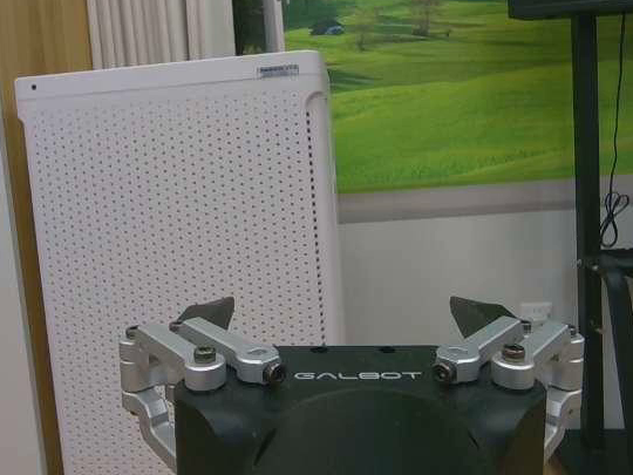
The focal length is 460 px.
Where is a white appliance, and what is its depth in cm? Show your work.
Location: (176, 252)
Endpoints: (41, 280), (337, 251)
Span in pixels = sqrt((337 - 41)**2 + (280 - 251)**2) = 297 px
Real span ~ 56.2 cm
Depth = focal length * real span / span in pixels = 460 * 56.2 / 297 = 87.0 cm
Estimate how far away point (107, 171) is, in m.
0.832
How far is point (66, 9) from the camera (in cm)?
109.1
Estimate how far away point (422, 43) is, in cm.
125.8
